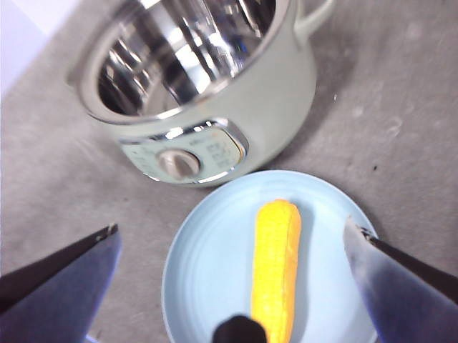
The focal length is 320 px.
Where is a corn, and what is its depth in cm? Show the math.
Position in the image: (277, 235)
Endpoints: (253, 269), (295, 272)
Span in the image = √((295 - 253)² + (272 - 269)²) = 42 px
Physical span ≈ 3.6 cm
Distance from the camera = focal length × physical span / span in the image = 320 × 3.6 / 42 = 27.4 cm
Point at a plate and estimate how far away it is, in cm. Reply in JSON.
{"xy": [207, 271], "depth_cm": 32.4}
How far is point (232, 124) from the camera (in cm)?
28.4
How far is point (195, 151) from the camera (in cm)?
29.4
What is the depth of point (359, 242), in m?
0.115
